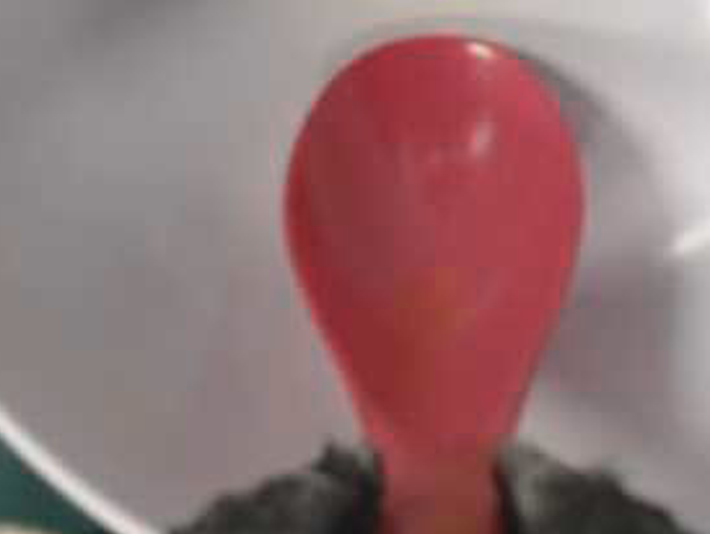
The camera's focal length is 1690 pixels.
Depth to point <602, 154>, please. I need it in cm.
23.5 centimeters.

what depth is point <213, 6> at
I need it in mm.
235 millimeters.

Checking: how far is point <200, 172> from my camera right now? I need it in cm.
23.3 centimeters.

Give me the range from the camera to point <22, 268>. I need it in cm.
21.2 centimeters.

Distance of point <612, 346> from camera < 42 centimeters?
Yes.

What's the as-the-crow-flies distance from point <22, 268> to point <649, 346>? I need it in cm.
8.1 centimeters.

